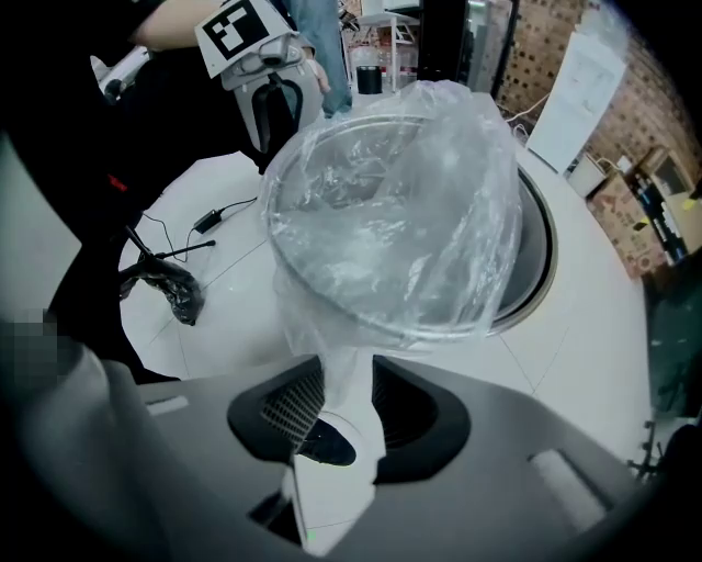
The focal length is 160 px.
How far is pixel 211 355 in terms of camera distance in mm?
371

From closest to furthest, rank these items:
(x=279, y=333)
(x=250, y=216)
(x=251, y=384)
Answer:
(x=251, y=384)
(x=279, y=333)
(x=250, y=216)

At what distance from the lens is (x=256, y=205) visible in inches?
22.04

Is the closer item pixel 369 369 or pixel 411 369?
pixel 411 369

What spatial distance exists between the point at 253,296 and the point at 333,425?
0.376m

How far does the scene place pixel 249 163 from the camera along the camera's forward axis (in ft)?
2.319

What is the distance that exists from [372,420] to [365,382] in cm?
8.8

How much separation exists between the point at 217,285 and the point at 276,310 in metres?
0.254

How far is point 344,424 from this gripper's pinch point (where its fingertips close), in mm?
310

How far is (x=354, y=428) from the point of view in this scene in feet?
0.906

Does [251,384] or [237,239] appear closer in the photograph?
[251,384]

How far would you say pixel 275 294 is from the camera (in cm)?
41.8

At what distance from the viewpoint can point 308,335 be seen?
0.358 metres

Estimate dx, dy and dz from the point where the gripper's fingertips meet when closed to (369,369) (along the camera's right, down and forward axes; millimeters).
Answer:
(44, 146, 213)

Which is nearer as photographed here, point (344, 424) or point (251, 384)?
point (251, 384)

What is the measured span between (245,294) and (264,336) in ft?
0.463

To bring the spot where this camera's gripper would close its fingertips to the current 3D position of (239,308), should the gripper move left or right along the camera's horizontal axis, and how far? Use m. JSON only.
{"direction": "left", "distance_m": 0.312}

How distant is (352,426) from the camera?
0.913 ft

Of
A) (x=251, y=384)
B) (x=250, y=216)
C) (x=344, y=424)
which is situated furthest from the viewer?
(x=250, y=216)

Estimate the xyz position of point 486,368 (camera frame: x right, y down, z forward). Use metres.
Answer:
(0.308, 0.212, 0.285)

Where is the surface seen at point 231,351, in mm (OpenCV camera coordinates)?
(-328, 210, 371)

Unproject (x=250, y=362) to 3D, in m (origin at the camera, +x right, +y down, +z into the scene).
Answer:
(-0.259, 0.225, 0.357)

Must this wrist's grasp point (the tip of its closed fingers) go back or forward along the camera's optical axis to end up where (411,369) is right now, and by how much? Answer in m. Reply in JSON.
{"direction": "back", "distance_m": 0.030}

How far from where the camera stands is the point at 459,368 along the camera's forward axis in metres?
0.297

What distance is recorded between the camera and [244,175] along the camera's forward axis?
66.6 centimetres

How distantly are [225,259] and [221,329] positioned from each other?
237 millimetres

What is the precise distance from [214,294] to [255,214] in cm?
31.6
